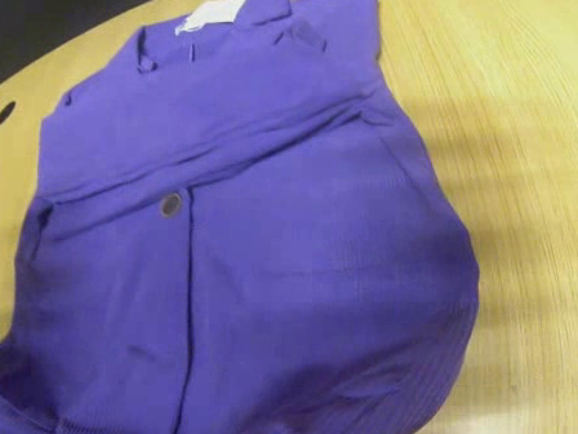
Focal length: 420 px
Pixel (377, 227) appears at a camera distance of 25.9 cm.
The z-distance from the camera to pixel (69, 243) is 34.9 cm.
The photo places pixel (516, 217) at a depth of 24.2 cm.
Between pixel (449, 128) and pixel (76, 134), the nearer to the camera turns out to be pixel (449, 128).
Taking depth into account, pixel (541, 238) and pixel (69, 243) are 38.1 cm apart.
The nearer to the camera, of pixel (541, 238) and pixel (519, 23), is pixel (541, 238).
